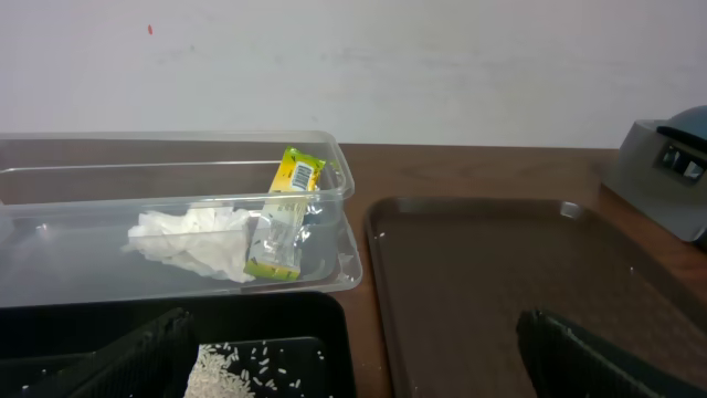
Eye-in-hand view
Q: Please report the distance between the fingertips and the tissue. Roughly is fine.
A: 0.27 m.
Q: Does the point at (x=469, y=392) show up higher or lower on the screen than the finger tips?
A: Lower.
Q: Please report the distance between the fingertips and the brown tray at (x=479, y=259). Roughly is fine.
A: 0.31 m.
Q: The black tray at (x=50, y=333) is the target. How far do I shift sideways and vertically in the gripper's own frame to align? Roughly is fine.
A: 0.21 m to the left / 0.12 m down.
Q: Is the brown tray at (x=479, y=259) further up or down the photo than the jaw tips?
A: Up.
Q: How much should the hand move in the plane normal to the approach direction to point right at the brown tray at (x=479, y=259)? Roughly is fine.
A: 0.13 m to the right / 0.15 m down.
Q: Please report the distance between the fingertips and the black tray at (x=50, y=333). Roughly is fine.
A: 0.27 m.
